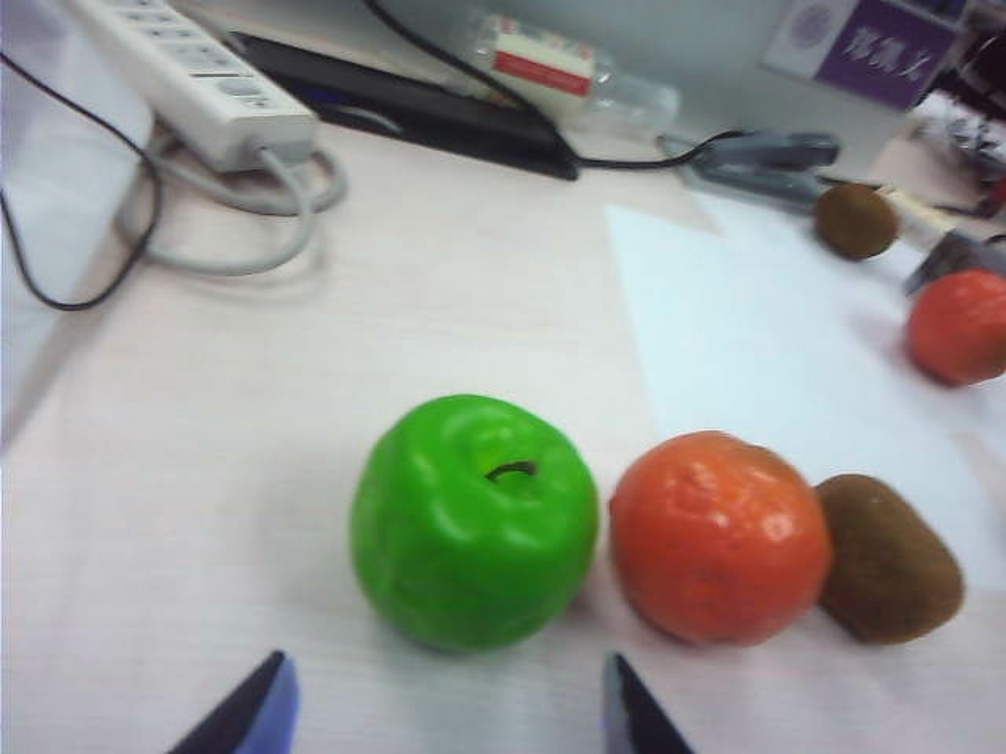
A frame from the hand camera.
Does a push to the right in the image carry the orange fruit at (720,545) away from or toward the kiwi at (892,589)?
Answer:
Toward
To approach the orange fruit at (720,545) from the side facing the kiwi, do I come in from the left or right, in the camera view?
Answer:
Right
